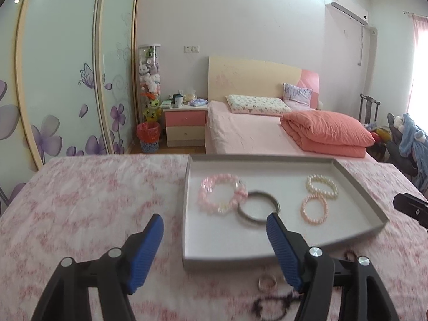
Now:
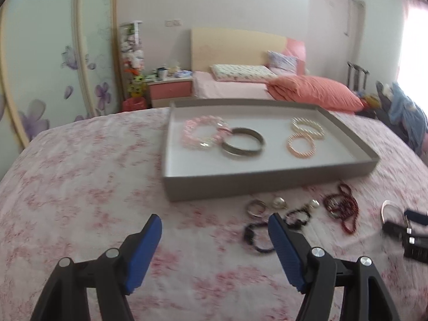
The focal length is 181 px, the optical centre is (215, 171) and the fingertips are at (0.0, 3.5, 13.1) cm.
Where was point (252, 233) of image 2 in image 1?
[260, 306]
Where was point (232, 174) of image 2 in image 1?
[246, 258]
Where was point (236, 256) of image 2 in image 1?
out of view
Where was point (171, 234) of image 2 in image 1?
[187, 303]
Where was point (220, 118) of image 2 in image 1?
[237, 177]
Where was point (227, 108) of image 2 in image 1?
[244, 164]
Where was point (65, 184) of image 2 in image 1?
[79, 232]
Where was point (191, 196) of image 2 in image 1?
[207, 269]
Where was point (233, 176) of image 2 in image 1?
[248, 260]
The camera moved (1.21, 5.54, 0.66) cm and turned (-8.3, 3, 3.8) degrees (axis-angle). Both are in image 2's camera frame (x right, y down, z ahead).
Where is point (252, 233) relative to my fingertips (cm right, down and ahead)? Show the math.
Match in image 1: (260, 306)
Lens distortion: too large to triangulate
Estimated depth ≈ 15.4 cm
Right of the camera ≈ 3.4 cm
Down from the camera ≈ 5.5 cm
From the fingertips = (right, down, depth) − fingertips = (3.4, 5.5, 15.4) − (0.0, 3.5, 13.1) = (3.4, 2.0, 2.3) cm
Would the fingertips close on that exact spot? no
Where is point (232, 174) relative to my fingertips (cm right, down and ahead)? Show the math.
Match in image 1: (246, 258)
Lens distortion: too large to triangulate
Estimated depth ≈ 16.5 cm
Right of the camera = (x − centre x) × depth / focal length = (232 − 215) × 16.5 / 181 = 1.5 cm
Down from the camera = (y − centre y) × depth / focal length = (174 − 171) × 16.5 / 181 = 0.3 cm
From the fingertips = (right, down, depth) − fingertips = (1.5, 0.3, 16.5) − (0.0, 3.5, 13.1) = (1.5, -3.2, 3.4) cm
Would the fingertips close on that exact spot? no
